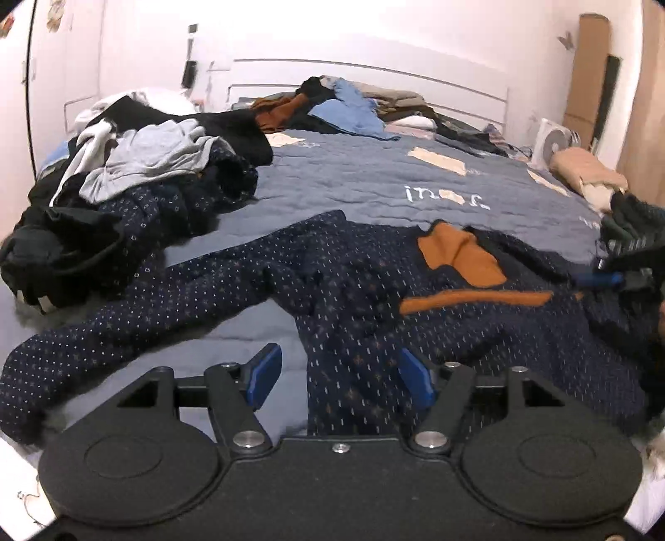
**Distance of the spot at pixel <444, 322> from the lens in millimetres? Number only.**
267

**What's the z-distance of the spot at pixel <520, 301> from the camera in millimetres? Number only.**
306

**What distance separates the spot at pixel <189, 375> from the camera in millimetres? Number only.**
205

